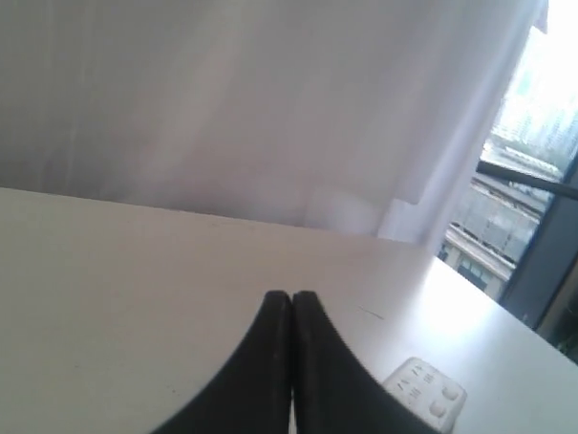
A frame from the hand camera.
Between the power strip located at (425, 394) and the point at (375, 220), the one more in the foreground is the power strip located at (425, 394).
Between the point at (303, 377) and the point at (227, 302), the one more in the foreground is the point at (303, 377).
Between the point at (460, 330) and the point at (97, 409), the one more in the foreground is the point at (97, 409).
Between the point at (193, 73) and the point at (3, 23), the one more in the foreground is the point at (3, 23).
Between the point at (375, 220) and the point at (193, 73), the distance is 52.5 cm.
